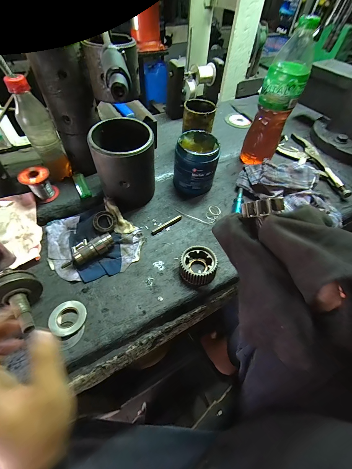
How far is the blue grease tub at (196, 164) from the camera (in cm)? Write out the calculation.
Opposite edges: (198, 130), (194, 197)
Actual size: about 14.7 cm
Apparent size = sqrt((198 - 194)^2 + (197 - 130)^2) = 67 px
Focal length: about 210 px
Depth = focal length * actual size / apparent size = 210 * 14.7 / 67 = 46.1 cm
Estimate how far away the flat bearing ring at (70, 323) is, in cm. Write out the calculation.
Opposite edges: (48, 318), (86, 318)
Actual size: about 5.6 cm
Apparent size = 86 - 48 = 38 px
Depth = focal length * actual size / apparent size = 210 * 5.6 / 38 = 30.9 cm
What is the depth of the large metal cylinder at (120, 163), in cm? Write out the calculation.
Opposite edges: (121, 117), (122, 207)
Actual size: about 17.7 cm
Apparent size = sqrt((122 - 121)^2 + (207 - 117)^2) = 90 px
Depth = focal length * actual size / apparent size = 210 * 17.7 / 90 = 41.3 cm
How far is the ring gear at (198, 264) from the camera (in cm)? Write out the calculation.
Opposite edges: (198, 245), (198, 287)
Actual size: about 7.1 cm
Apparent size = 287 - 245 = 42 px
Depth = focal length * actual size / apparent size = 210 * 7.1 / 42 = 35.5 cm
